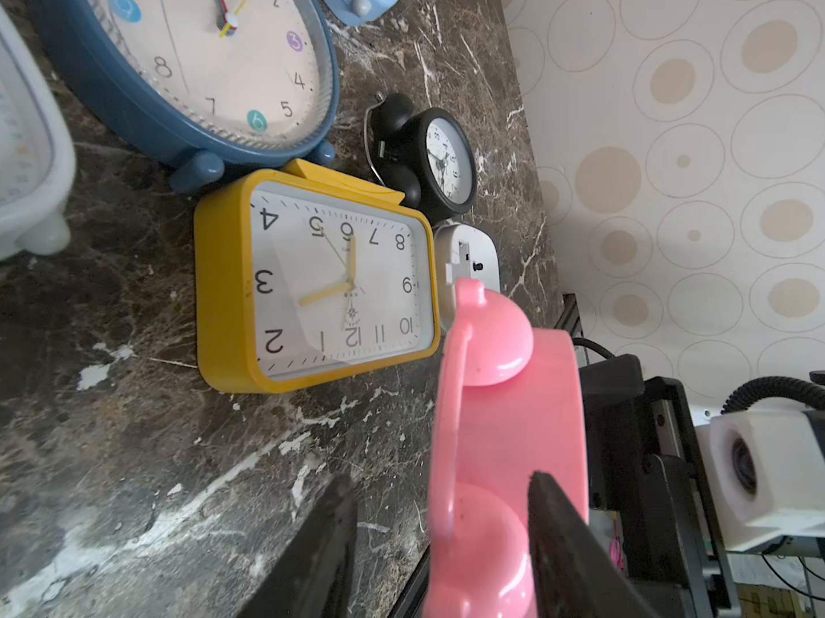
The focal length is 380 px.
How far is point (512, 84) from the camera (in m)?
0.58
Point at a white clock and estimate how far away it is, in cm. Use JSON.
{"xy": [465, 256], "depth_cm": 33.2}
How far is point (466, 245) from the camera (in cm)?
33.4
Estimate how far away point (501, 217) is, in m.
0.49
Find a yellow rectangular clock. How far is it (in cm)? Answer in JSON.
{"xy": [314, 283], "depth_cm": 20.6}
